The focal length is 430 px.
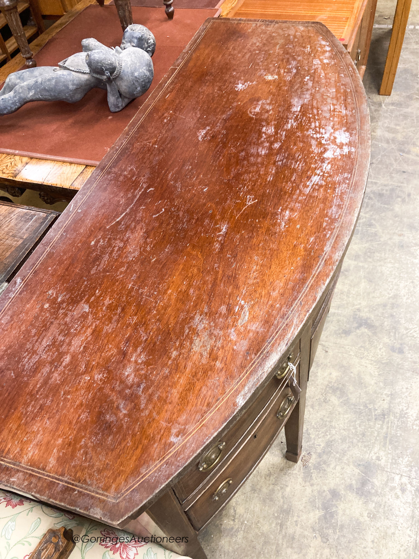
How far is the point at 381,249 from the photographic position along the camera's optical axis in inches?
76.0

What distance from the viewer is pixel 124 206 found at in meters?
0.99

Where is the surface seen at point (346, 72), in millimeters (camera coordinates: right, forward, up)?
(389, 1212, 586)

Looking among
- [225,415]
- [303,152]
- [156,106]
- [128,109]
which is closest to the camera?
[225,415]

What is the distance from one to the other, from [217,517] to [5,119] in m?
1.59

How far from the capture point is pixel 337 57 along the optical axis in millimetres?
1268

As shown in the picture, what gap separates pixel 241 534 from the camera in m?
1.34

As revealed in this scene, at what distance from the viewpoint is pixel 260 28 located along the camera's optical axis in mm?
1437

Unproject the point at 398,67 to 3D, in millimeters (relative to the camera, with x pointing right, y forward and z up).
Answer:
(1203, 2725, 1353)

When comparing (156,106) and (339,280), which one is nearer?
(156,106)

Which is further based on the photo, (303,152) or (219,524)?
(219,524)

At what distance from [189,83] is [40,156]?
56 cm

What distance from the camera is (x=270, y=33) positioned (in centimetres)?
140

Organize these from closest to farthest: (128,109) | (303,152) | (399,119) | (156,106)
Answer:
(303,152), (156,106), (128,109), (399,119)

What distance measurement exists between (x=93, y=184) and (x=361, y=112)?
701 mm

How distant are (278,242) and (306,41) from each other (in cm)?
86

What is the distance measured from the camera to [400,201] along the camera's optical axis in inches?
81.9

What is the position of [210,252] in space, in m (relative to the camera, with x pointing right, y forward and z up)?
(0.00, 0.86, 0.06)

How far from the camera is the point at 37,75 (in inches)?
59.8

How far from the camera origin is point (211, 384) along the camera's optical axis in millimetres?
688

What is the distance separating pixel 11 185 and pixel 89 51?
20.2 inches

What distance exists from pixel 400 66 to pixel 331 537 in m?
2.69

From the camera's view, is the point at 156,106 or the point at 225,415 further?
the point at 156,106
